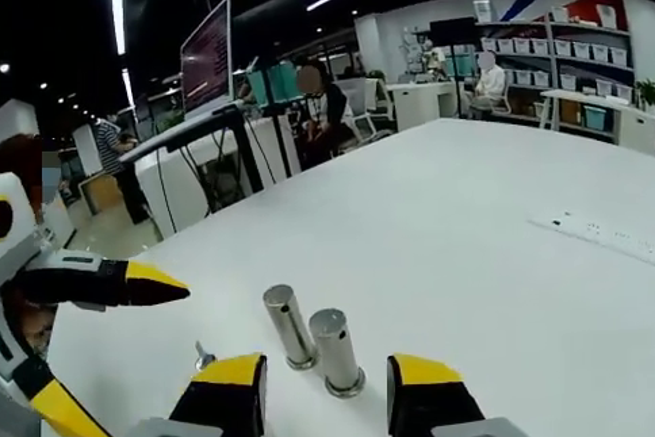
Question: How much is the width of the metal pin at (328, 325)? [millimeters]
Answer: Close to 17 mm.

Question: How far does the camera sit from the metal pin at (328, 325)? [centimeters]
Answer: 13.7 cm.

